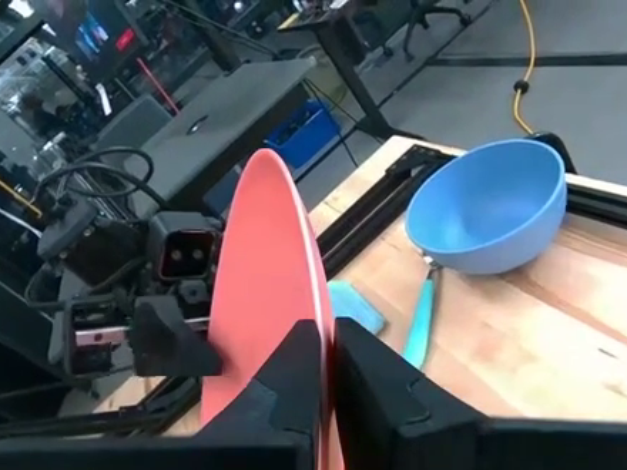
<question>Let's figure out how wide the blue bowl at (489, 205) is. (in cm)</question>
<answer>14.6cm</answer>
